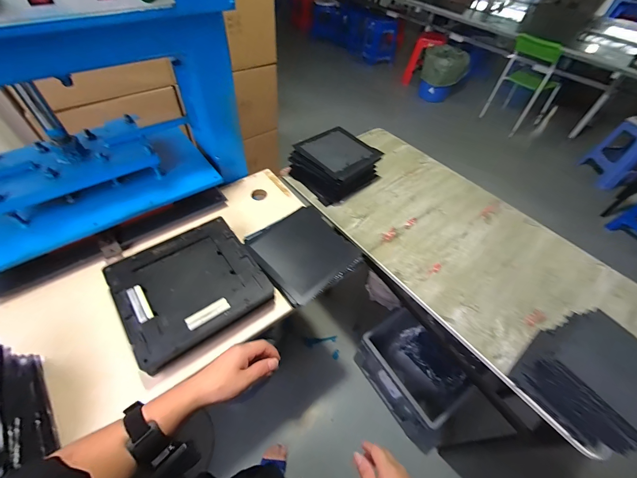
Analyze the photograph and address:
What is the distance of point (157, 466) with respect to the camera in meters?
0.354

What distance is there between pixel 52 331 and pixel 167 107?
1.142m

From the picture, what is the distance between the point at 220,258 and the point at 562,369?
30.13 inches

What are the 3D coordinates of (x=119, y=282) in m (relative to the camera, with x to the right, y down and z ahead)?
(-0.430, 0.094, 0.624)

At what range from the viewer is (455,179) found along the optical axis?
43.72 inches

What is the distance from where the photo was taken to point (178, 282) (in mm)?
653

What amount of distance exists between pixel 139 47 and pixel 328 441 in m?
1.386

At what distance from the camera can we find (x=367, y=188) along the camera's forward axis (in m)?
1.049

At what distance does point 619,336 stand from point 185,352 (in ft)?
2.934

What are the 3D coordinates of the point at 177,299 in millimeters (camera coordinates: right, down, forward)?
(-305, 130, 623)

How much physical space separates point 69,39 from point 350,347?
1333 mm

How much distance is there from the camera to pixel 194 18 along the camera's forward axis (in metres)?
0.592

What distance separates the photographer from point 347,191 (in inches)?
38.68

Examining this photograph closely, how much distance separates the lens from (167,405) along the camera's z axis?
37.4cm

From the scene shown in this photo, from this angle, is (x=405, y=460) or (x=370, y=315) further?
(x=370, y=315)

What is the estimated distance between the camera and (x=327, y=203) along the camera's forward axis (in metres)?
0.985

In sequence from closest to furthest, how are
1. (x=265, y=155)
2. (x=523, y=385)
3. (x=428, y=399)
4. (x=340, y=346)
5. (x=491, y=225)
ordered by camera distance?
(x=523, y=385)
(x=491, y=225)
(x=428, y=399)
(x=340, y=346)
(x=265, y=155)

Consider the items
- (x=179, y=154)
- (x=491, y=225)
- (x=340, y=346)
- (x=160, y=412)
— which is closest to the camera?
(x=160, y=412)

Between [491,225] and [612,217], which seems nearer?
[491,225]

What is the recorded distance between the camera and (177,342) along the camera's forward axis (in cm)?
55.9

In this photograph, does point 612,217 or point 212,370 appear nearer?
point 212,370

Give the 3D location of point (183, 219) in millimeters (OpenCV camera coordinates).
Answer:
(-382, -55, 812)

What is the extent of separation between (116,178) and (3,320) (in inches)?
14.89
